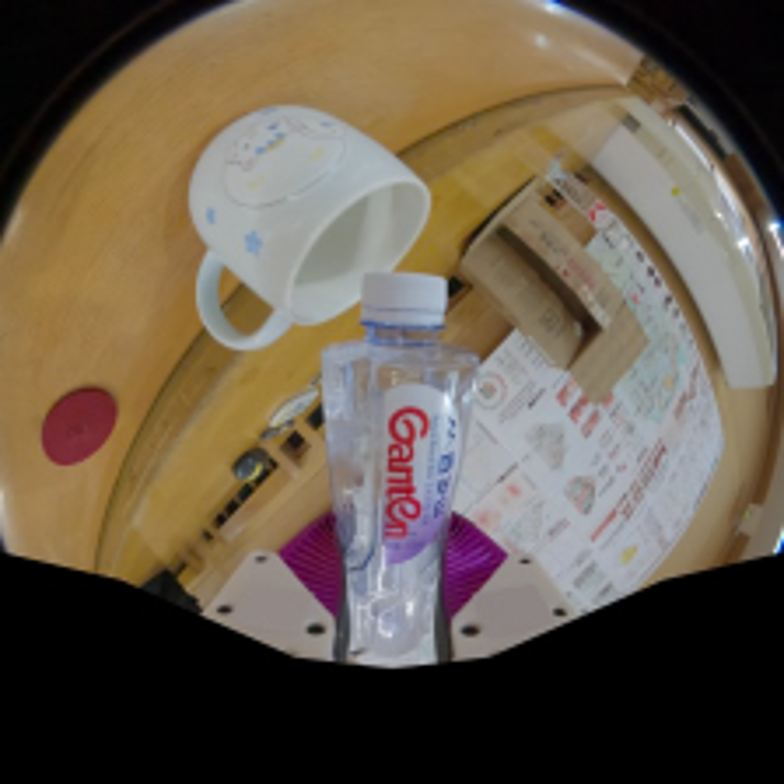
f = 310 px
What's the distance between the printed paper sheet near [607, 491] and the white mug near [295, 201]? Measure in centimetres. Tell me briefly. About 96.7cm.
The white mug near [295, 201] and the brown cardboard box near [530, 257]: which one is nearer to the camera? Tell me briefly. Closer: the white mug
